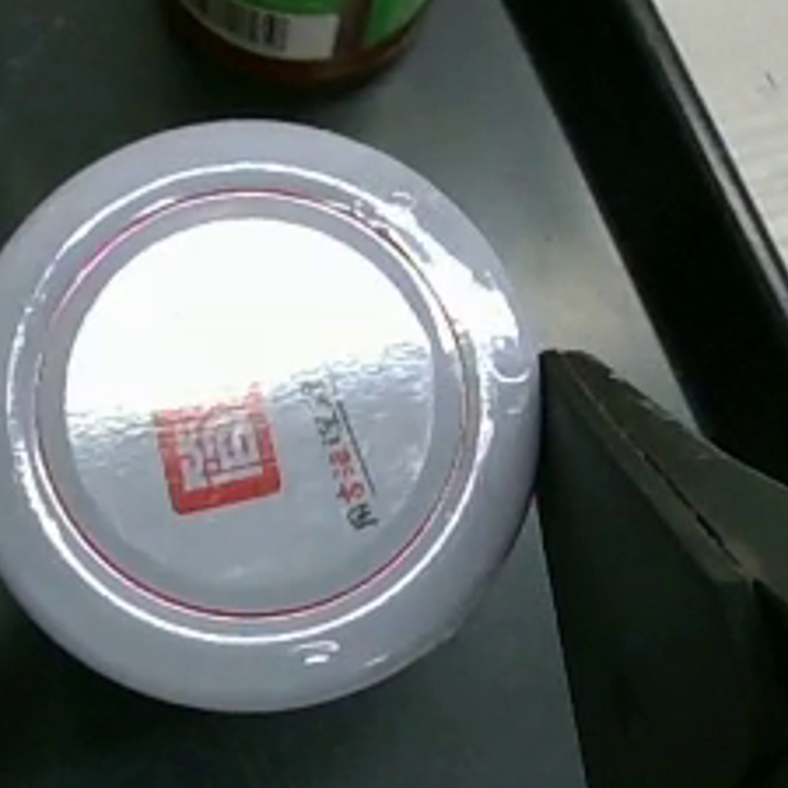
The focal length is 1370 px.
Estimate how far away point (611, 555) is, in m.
0.115
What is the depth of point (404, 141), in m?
0.252
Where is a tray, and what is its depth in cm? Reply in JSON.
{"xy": [670, 180], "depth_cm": 23.6}
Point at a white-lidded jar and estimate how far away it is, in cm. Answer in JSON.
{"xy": [243, 415], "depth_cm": 13.4}
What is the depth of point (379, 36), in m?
0.236
